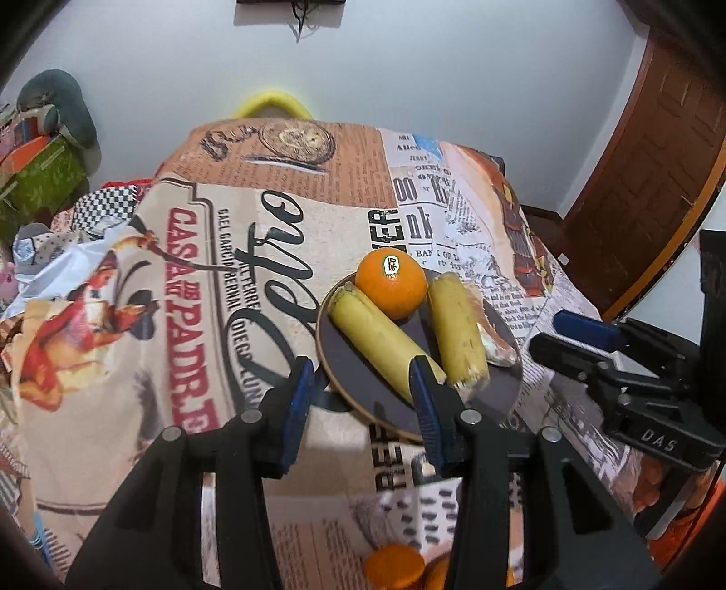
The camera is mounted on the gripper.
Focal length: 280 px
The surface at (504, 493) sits 0.045 m from the camera.
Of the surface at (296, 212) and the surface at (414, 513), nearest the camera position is the surface at (414, 513).
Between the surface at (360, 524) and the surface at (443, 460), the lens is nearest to the surface at (443, 460).
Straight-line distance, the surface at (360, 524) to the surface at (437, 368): 0.128 m.
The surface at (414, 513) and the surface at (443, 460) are 0.144 m apart.
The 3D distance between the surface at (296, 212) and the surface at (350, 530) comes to 0.333 m.
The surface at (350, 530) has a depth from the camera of 0.139 m.
